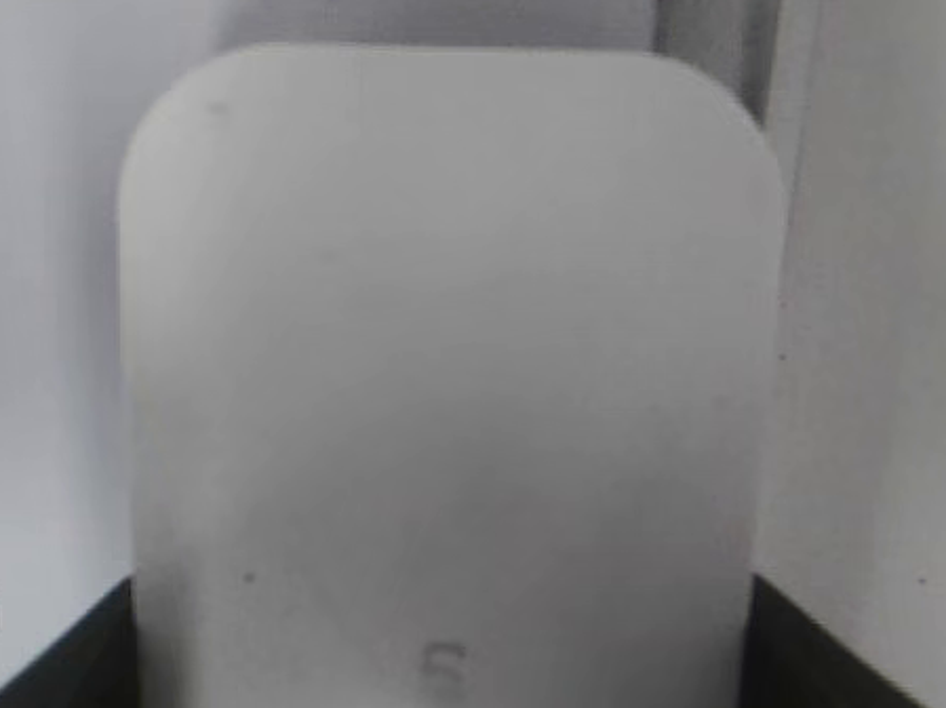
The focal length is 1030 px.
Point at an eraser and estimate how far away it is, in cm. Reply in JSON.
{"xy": [441, 441], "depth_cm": 9.5}
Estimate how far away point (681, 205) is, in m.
0.09
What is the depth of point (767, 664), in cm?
9.8
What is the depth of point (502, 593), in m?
0.10
